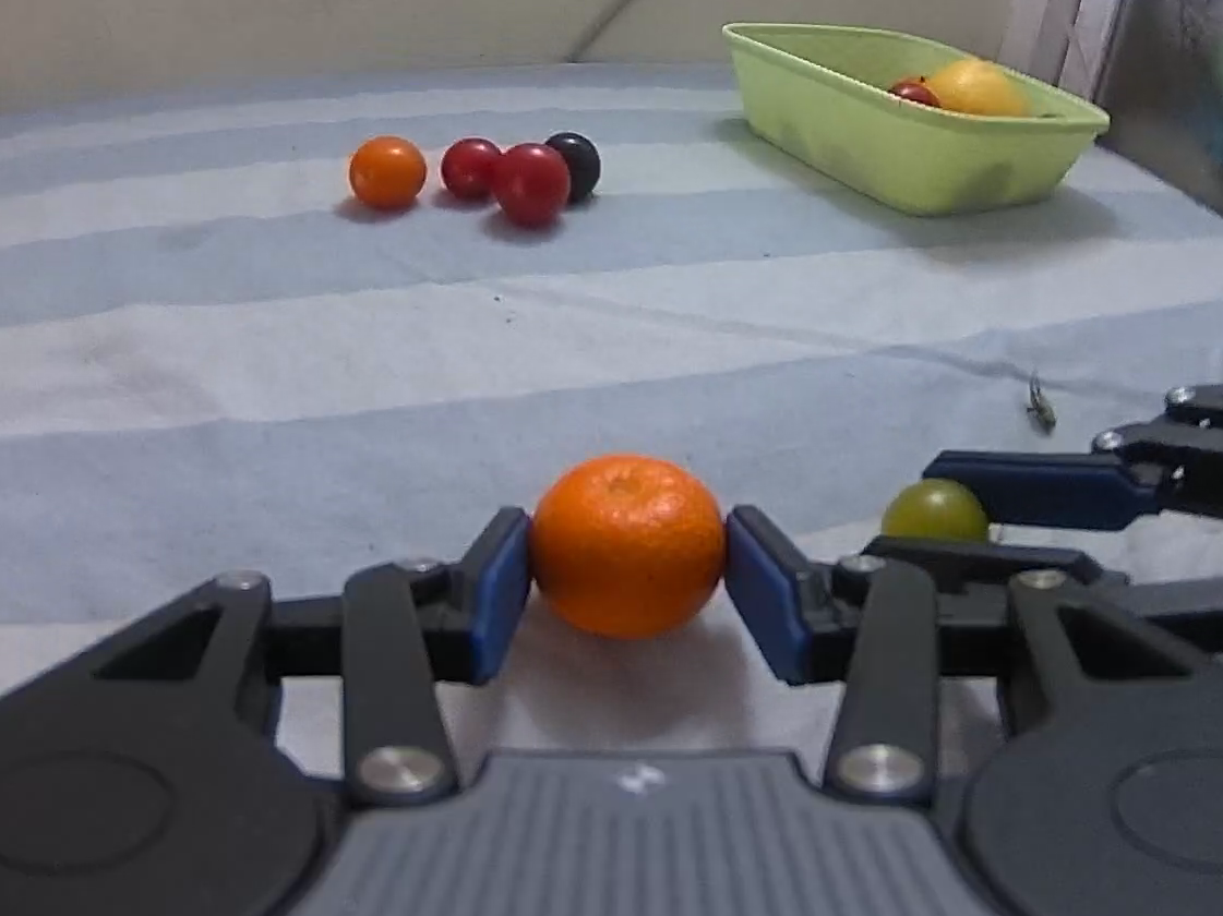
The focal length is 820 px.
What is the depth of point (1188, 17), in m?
0.54
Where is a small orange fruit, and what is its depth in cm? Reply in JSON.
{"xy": [628, 534], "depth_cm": 13.6}
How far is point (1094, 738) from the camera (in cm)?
5.7
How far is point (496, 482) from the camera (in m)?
0.19
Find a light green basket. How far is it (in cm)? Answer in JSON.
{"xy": [816, 97], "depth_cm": 35.3}
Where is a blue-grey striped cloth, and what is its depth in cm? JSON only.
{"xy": [107, 358], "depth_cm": 20.4}
